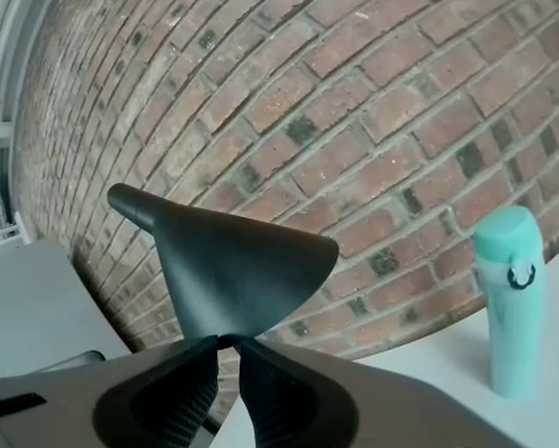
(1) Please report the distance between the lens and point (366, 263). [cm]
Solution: Around 31.0 cm.
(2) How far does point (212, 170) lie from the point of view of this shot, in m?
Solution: Around 0.328 m.
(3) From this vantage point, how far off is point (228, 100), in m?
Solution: Around 0.290 m.
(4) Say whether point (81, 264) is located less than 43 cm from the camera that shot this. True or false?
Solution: False.
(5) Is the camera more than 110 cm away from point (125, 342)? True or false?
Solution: False.
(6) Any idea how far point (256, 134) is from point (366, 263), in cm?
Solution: Around 26.1 cm.
